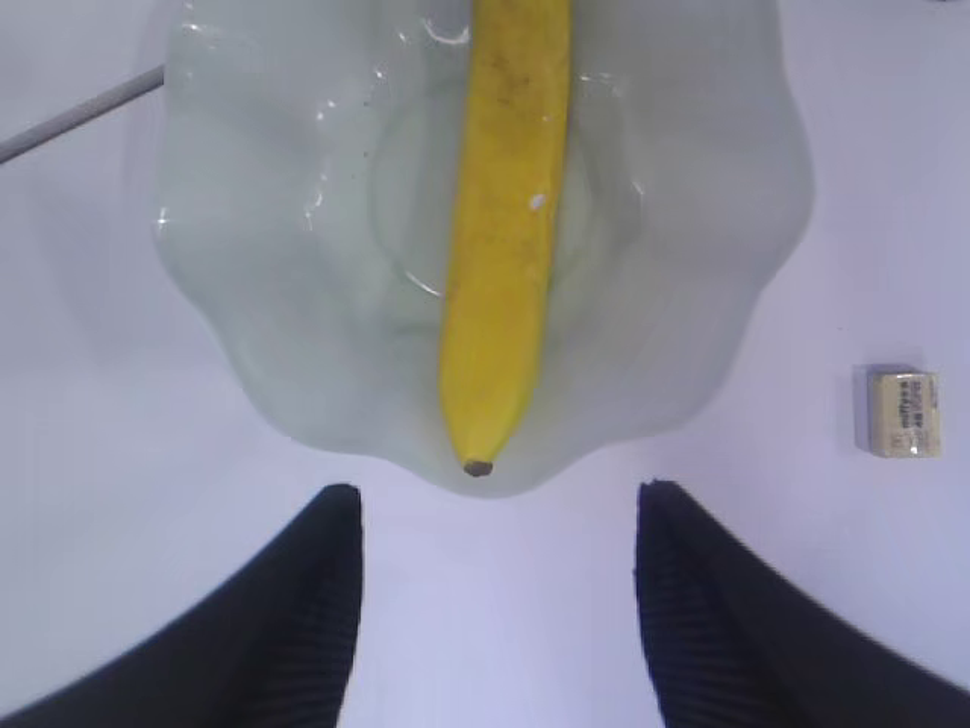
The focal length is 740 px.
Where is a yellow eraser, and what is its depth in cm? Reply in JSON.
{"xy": [904, 398], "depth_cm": 28.3}
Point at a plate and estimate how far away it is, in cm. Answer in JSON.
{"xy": [308, 173], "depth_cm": 29.2}
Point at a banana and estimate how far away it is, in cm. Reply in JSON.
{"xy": [517, 106], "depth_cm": 25.7}
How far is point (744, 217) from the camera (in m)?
0.294
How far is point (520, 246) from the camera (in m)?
0.255
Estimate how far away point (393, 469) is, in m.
0.298
